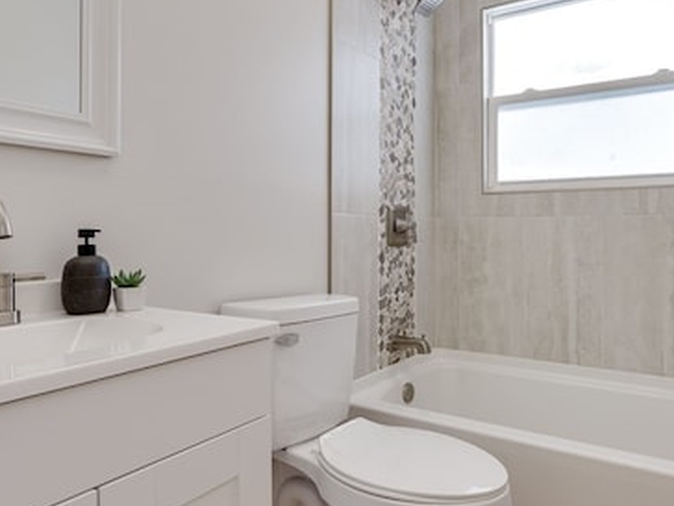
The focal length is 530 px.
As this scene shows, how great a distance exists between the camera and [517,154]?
242cm

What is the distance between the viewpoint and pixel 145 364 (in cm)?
80

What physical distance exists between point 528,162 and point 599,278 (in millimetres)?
610

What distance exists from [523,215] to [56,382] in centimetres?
207

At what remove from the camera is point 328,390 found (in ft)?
5.32

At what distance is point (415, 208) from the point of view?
2483 mm

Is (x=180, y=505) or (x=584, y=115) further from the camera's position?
(x=584, y=115)

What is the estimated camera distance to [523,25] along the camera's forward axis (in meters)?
2.40

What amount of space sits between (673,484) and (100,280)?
4.90ft

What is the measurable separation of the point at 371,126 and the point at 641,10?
1239 mm

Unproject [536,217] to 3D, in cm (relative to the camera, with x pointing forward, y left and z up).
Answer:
(231, -90, 16)

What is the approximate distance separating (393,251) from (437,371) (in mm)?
588

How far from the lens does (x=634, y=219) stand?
6.83ft

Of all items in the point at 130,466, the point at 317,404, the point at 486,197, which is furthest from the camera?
the point at 486,197

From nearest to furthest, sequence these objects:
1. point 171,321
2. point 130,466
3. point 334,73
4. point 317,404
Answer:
point 130,466
point 171,321
point 317,404
point 334,73

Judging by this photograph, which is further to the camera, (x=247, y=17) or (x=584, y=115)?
(x=584, y=115)

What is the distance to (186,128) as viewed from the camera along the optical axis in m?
1.45

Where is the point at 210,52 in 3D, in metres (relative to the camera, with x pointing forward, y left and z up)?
(1.51, 0.36, 0.57)

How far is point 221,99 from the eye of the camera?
5.09ft

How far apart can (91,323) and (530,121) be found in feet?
6.63

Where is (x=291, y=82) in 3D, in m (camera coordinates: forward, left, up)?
(1.81, 0.15, 0.59)

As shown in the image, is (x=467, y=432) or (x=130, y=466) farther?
(x=467, y=432)

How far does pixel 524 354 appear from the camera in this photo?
2367 millimetres
